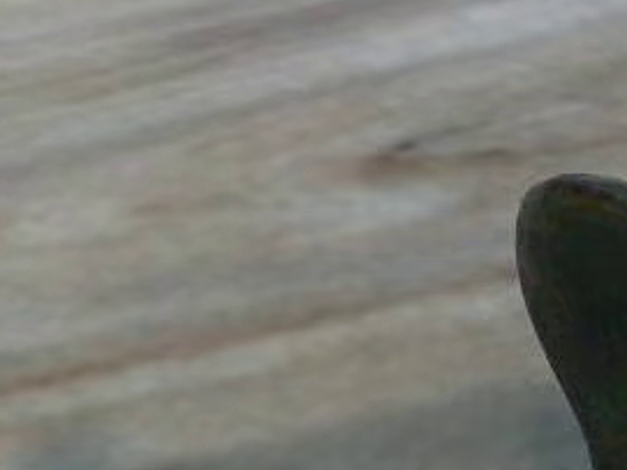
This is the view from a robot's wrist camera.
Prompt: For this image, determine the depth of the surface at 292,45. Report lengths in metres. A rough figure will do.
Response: Roughly 0.23 metres.

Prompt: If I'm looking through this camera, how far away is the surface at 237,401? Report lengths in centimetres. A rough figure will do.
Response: Roughly 15 centimetres from the viewpoint.

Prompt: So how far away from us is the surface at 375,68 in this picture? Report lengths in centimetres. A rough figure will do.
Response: 22 centimetres.

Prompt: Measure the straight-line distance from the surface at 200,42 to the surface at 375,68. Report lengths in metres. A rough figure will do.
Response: My estimate is 0.05 metres.

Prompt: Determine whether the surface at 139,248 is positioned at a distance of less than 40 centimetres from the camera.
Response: yes

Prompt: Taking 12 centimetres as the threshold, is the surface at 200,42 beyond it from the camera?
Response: yes

